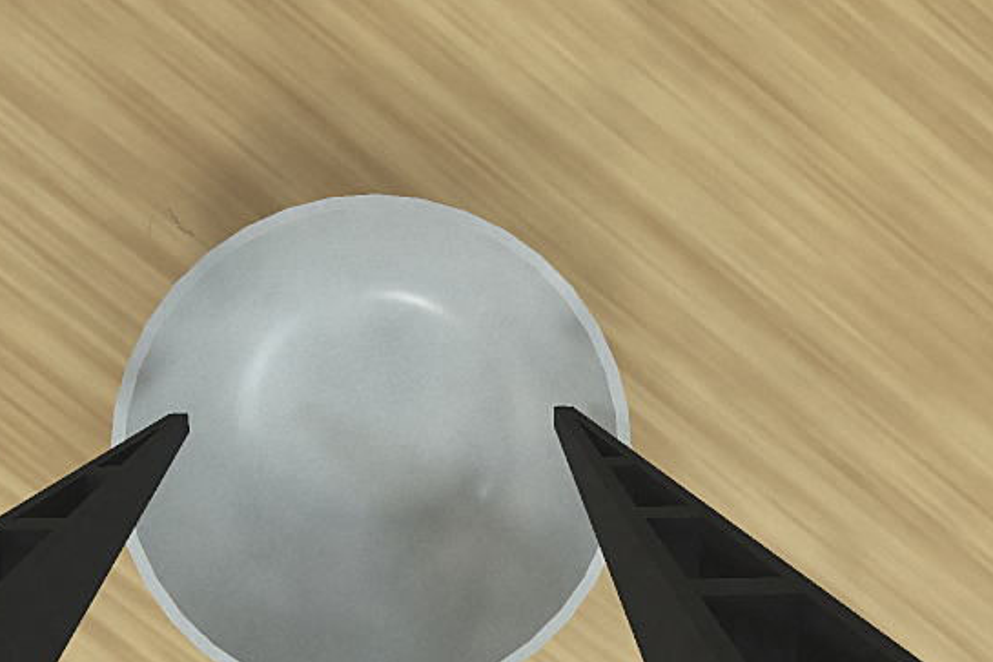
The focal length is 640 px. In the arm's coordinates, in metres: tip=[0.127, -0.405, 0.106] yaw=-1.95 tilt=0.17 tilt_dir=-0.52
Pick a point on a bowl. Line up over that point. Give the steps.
Bowl: pixel (368, 445)
Spot straight below the gripper: (376, 381)
Gap right in the image ≈ -0.002 m
Gap up in the image ≈ -0.018 m
Image right, in the arm's axes = (cos(yaw), sin(yaw)) = (cos(-1.95), sin(-1.95)) = (-0.370, -0.929)
Image up, in the arm's axes = (-sin(yaw), cos(yaw)) = (0.929, -0.370)
Move = gap right × image right + gap up × image up = -0.002 × (-0.370, -0.929) + (-0.018) × (0.929, -0.370) = (-0.016, 0.009) m
Goal = tip + move = (0.127, -0.405) + (-0.016, 0.009) = (0.111, -0.396) m
Length of the move = √((-0.016)² + 0.009²) = 0.018 m
Already lined up (within 0.02 m)? 0.018 < 0.02, so yes
